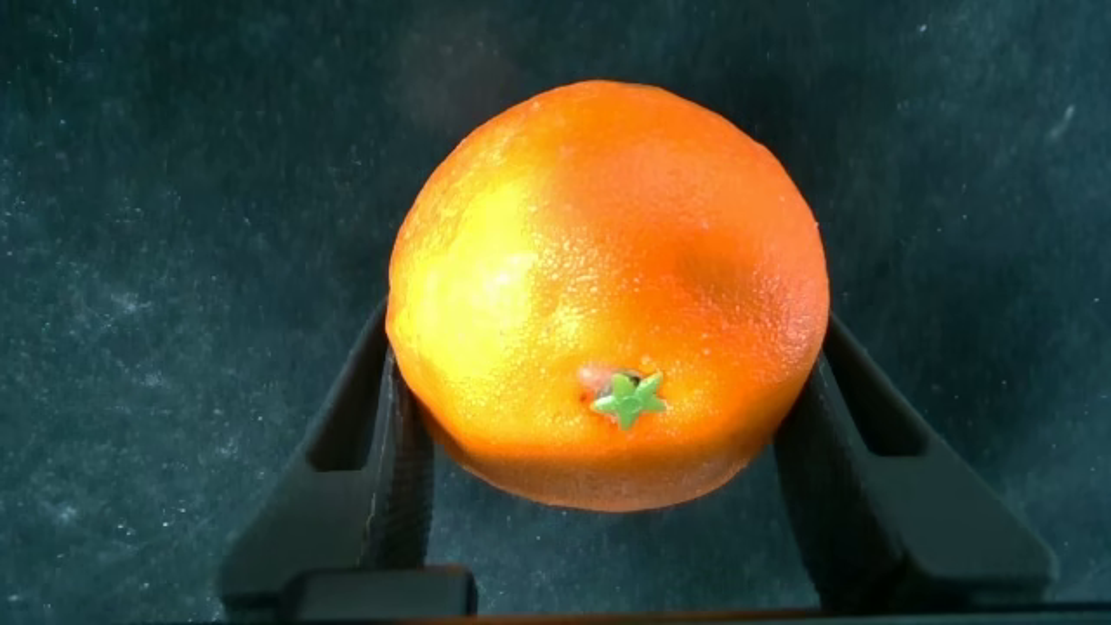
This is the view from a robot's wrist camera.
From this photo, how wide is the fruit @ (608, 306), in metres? 0.065
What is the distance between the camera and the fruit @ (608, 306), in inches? 2.9
